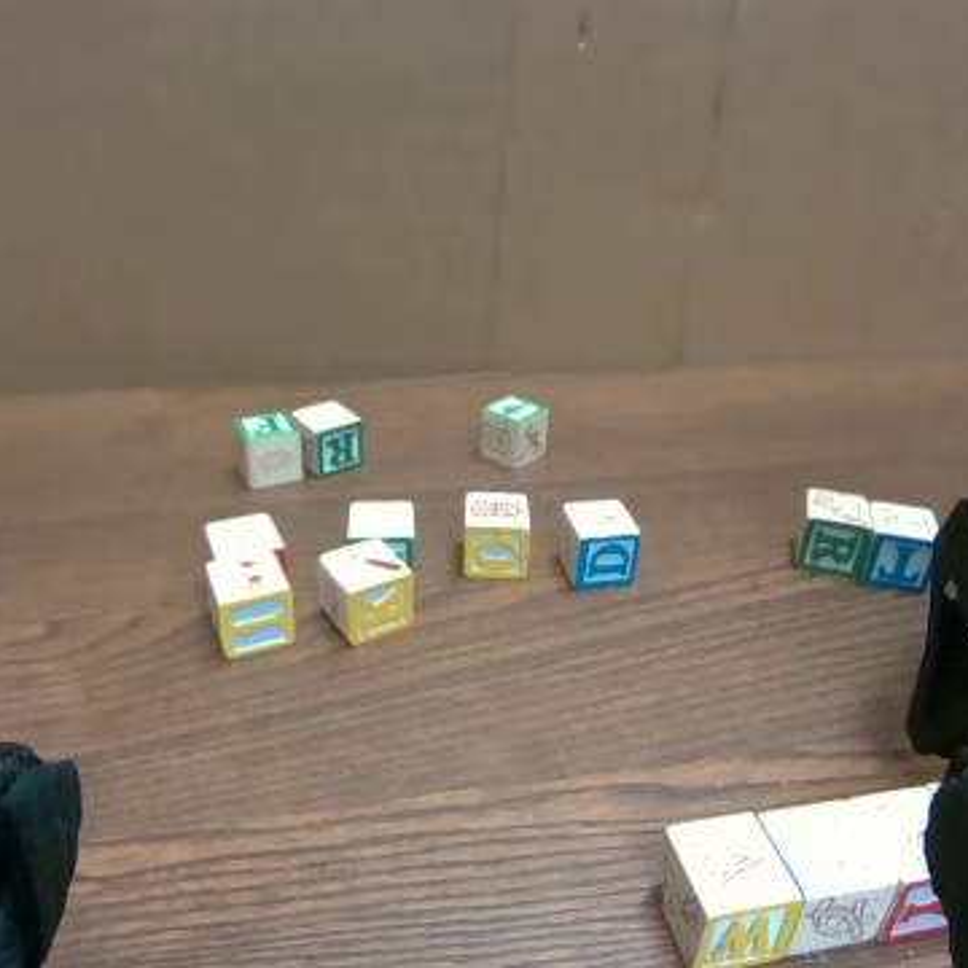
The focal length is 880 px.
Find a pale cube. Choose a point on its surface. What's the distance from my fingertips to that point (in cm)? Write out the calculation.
Where the fingertips would meet: at (461, 795), depth ~ 9.5 cm
Pale cube: at (496, 512), depth ~ 41.7 cm
Forward = object depth - fingertip depth = 41.7 - 9.5 = 32.2 cm
Right of the fingertips ~ 1.3 cm
Down from the fingertips ~ -2.2 cm
Distance = sqrt(forward**2 + right**2 + down**2) = sqrt(32.2**2 + 1.3**2 + (-2.2)**2) = 32.3 cm
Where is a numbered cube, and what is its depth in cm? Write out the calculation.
Location: (595, 533)
Edge pixels: (599, 501), (599, 587)
Apparent size = 587 - 501 = 86 px
Real size ~ 4.1 cm
Depth = focal length * real size / apparent size = 880 * 4.1 / 86 = 42.0 cm
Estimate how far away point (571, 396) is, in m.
0.61
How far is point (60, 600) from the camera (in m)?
0.39
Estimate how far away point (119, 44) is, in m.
0.51
